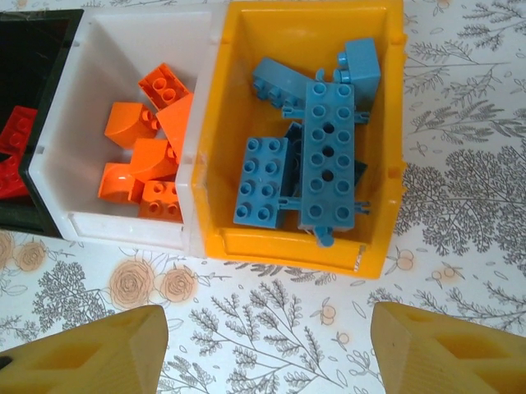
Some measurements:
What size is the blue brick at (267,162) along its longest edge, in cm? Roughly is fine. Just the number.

6

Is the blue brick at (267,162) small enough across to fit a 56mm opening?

Yes.

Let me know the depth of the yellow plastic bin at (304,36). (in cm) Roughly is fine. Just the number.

23

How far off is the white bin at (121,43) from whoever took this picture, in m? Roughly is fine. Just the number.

0.27

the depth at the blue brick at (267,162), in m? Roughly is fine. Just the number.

0.22

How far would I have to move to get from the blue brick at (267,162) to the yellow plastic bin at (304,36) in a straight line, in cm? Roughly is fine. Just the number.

10

